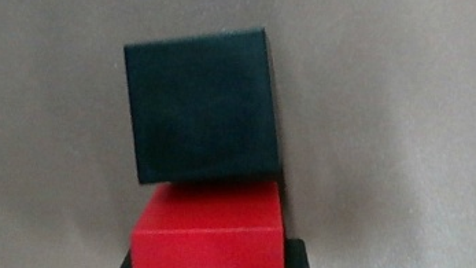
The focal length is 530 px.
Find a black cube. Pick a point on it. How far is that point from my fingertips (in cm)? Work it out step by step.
Where the fingertips would meet: pixel (218, 267), depth: about 16.4 cm
Black cube: pixel (200, 103), depth: about 12.6 cm
Forward = object depth - fingertip depth = 12.6 - 16.4 = -3.8 cm
Right of the fingertips: about -0.1 cm
Down from the fingertips: about -5.3 cm
Total distance = sqrt(forward^2 + right^2 + down^2) = sqrt((-3.8)^2 + (-0.1)^2 + (-5.3)^2) = 6.5 cm
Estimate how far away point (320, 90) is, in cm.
16.0
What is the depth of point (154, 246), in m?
0.119
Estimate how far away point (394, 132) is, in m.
0.158
